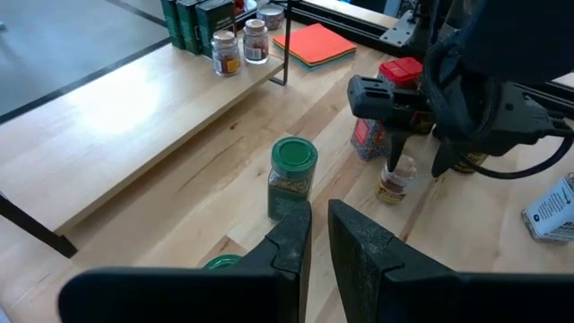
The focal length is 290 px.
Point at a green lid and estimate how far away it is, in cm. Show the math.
Location: (293, 152)
Edge pixels: (272, 157), (317, 157)
Apparent size = 317 - 272 = 45 px
True size: about 4.2 cm
Depth = focal length * true size / apparent size = 290 * 4.2 / 45 = 27.1 cm
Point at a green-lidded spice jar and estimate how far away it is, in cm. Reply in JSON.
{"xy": [174, 31], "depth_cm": 48.4}
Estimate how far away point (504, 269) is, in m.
0.321
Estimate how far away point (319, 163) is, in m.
0.411
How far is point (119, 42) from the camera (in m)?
2.268
